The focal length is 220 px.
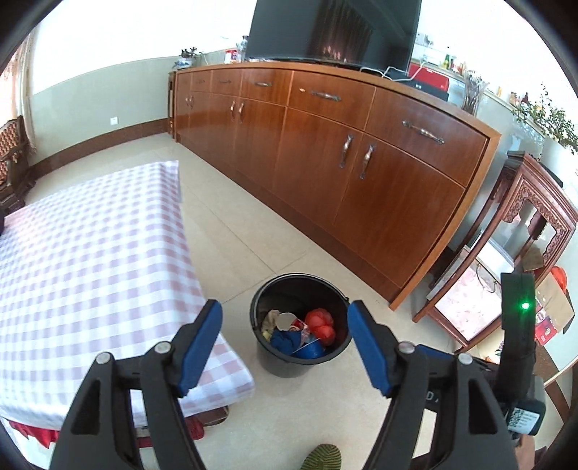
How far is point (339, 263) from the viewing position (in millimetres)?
959

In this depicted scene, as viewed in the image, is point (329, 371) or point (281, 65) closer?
point (329, 371)

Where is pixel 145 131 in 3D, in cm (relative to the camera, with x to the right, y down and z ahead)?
(-159.5, -134.4, 196.4)

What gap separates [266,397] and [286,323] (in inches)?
9.10

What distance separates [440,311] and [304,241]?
693mm

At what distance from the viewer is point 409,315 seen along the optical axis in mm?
791

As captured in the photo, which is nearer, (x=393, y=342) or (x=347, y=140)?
(x=393, y=342)

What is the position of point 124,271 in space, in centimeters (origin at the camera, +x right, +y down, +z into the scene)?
(-20.6, 3.3, 23.3)

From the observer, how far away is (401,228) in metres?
0.670

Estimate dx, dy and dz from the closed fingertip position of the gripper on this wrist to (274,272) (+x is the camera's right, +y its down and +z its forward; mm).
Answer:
(-30, 69, 741)

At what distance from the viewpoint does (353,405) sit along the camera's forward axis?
0.517 m

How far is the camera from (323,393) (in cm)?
54.2

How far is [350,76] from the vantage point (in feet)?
1.807

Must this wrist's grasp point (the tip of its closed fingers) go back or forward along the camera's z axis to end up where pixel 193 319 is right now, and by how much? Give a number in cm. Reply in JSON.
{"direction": "forward", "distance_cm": 9.4}

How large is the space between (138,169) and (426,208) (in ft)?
2.696

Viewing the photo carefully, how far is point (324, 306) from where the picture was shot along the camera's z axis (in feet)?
1.917

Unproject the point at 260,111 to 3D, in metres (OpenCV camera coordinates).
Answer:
(-0.104, -0.652, 0.923)

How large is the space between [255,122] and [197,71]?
0.863 metres

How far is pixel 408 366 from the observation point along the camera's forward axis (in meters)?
0.060

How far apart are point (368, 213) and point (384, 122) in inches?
12.96

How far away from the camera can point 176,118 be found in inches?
67.44

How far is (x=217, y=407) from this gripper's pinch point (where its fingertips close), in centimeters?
16.3

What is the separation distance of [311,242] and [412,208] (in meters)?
0.515

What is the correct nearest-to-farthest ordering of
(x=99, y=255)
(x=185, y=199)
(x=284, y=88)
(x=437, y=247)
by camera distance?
(x=99, y=255) < (x=437, y=247) < (x=284, y=88) < (x=185, y=199)

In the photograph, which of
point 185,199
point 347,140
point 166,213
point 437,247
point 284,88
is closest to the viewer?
point 166,213

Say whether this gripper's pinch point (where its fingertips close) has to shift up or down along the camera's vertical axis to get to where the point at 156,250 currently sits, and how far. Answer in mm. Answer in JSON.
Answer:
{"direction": "up", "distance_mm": 29}

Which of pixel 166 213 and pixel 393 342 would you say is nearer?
pixel 393 342
